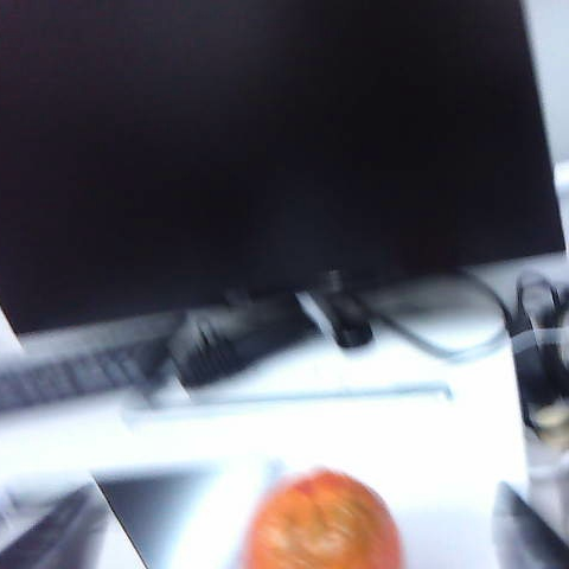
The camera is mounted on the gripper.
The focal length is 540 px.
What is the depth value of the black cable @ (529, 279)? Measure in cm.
Maybe 57.0 centimetres.
